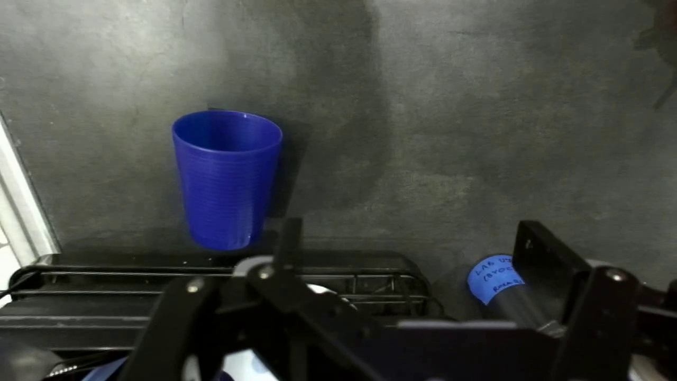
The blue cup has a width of 6.6cm.
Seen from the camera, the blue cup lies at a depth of 32.6cm.
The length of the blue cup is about 11.3cm.
